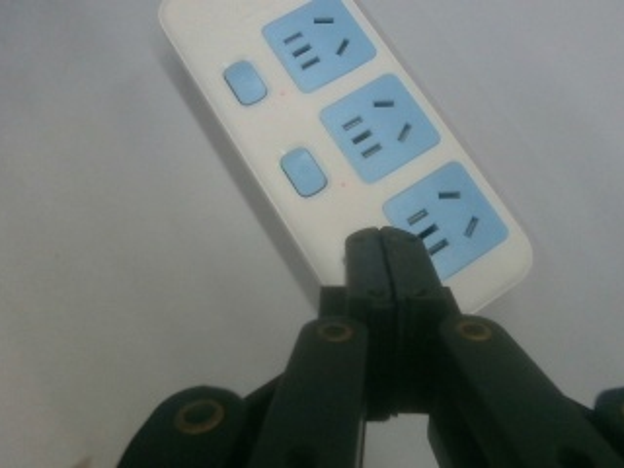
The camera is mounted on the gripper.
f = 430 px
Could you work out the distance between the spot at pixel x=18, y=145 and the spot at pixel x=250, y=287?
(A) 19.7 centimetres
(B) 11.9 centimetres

B

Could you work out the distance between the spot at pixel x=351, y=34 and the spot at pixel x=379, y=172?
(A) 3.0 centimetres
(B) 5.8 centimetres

B

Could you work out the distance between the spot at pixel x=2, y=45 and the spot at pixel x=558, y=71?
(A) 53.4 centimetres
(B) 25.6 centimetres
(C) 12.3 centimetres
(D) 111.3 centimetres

B

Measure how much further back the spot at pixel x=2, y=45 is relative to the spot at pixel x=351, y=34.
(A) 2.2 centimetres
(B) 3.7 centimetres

B

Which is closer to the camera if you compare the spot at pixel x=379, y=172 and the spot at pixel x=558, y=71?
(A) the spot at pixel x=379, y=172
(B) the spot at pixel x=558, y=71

A

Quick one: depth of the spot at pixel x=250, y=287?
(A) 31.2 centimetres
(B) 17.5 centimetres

B

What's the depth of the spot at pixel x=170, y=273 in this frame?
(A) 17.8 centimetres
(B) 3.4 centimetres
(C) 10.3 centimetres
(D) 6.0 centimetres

A

